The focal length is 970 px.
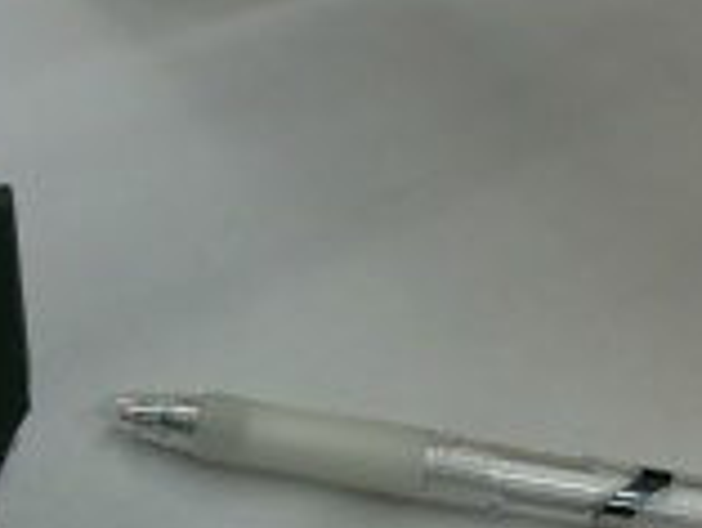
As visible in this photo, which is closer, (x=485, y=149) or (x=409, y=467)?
(x=409, y=467)

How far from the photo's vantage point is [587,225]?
0.23m

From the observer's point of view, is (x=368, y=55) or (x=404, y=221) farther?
(x=368, y=55)

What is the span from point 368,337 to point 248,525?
0.05 metres

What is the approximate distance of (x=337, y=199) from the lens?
216 mm

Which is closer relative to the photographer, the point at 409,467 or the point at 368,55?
the point at 409,467

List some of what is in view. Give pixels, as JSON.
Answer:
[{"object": "clear pen", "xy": [485, 481]}]

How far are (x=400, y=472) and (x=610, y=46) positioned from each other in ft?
0.53

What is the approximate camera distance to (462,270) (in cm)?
20.8

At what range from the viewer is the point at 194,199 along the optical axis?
20.8cm

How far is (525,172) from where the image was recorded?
0.23 meters

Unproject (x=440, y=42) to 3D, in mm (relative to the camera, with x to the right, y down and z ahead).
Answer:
(24, -61, 263)

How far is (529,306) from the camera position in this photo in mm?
205

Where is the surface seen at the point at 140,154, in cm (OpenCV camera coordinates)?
(-4.7, -2.5, 21.4)

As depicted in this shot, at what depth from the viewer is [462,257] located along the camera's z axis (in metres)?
0.21

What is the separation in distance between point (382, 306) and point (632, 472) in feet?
0.18

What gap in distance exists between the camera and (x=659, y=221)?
231mm

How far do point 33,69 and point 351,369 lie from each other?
0.354 ft
